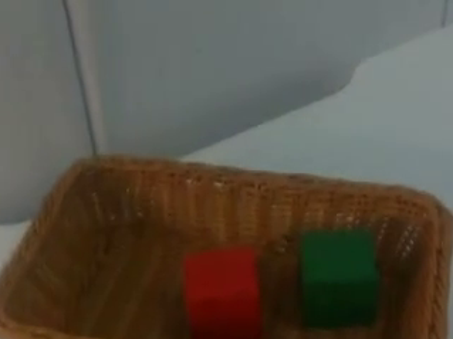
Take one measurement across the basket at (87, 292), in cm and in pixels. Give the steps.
Actual span ~ 29.1 cm
Opposite edges: (9, 262), (446, 313)
Span in pixels = sqrt((446 - 9)**2 + (313 - 262)**2) = 440 px
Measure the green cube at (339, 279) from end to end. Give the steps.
Actual span ~ 6.7 cm
Opposite edges: (339, 230), (339, 326)
Span in pixels = 326 - 230 = 96 px
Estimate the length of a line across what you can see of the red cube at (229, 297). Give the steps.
Actual span ~ 4.9 cm
Opposite edges: (184, 302), (259, 294)
Span in pixels = sqrt((259 - 184)**2 + (302 - 294)**2) = 75 px
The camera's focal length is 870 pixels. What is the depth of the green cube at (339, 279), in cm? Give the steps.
Distance from the camera = focal length * actual span / span in pixels = 870 * 6.7 / 96 = 60.7 cm
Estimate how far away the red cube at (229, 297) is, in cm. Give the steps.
Distance from the camera = focal length * actual span / span in pixels = 870 * 4.9 / 75 = 56.8 cm
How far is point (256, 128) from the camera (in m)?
0.798
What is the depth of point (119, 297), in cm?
64.1
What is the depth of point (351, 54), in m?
0.852
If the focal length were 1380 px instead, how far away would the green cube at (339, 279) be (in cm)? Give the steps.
Distance from the camera = focal length * actual span / span in pixels = 1380 * 6.7 / 96 = 96.3 cm
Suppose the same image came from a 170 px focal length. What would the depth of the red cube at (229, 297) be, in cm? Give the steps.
Distance from the camera = focal length * actual span / span in pixels = 170 * 4.9 / 75 = 11.1 cm
